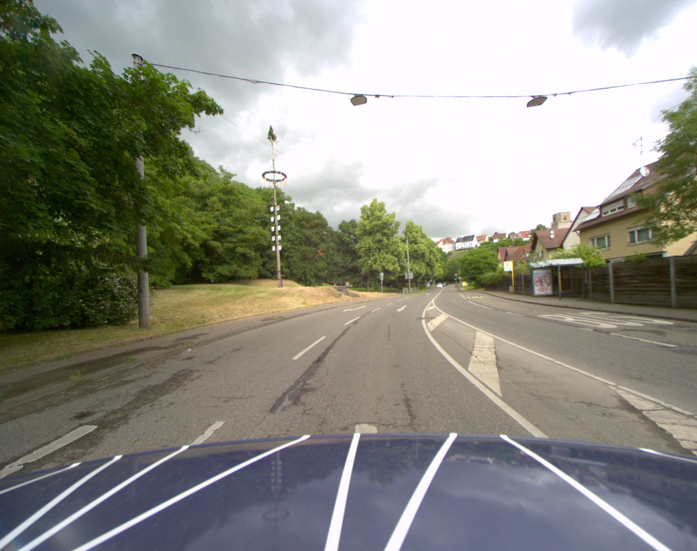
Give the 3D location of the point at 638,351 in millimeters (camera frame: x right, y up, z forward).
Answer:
(6793, -1783, 6361)

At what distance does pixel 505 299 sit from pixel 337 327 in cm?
1928

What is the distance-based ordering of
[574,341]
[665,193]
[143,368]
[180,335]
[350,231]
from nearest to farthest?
[143,368], [574,341], [180,335], [665,193], [350,231]

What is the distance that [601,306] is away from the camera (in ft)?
45.6

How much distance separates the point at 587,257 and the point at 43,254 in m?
25.4

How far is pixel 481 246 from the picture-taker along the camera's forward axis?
49924 millimetres

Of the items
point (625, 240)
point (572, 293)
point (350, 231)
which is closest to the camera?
point (572, 293)

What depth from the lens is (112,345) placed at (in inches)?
338

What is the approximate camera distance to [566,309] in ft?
47.4

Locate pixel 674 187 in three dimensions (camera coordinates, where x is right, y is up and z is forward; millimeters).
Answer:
(12580, 3363, 10790)

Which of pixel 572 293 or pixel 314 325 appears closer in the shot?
pixel 314 325

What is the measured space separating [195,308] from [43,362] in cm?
926

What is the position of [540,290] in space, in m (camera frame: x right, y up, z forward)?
(15.09, -1.20, 21.95)

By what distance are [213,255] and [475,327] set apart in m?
37.4

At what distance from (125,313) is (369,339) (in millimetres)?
9318

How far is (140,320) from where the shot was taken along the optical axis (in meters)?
12.4

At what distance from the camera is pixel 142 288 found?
10.3 m

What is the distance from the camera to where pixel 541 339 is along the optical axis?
8039 mm

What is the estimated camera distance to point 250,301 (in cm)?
2091

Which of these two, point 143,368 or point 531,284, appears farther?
point 531,284

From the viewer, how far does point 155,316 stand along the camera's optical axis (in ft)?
44.4

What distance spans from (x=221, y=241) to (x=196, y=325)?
31352mm
